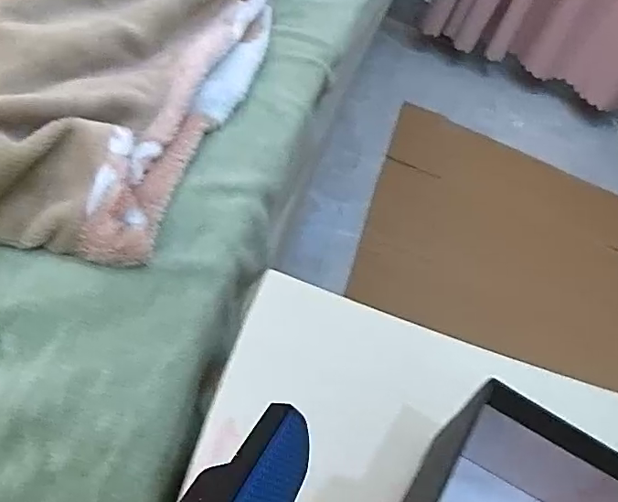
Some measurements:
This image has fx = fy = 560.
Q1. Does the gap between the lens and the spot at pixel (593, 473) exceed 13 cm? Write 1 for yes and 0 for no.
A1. 1

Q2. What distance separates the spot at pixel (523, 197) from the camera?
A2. 116.5 cm

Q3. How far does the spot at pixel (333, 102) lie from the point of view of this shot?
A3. 66.3 cm

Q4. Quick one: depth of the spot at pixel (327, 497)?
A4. 21.7 cm

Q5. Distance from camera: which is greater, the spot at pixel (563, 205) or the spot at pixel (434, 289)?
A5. The spot at pixel (563, 205)

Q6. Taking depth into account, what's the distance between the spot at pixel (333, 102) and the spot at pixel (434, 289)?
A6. 40.1 cm

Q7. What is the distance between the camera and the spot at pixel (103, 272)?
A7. 26.6 cm

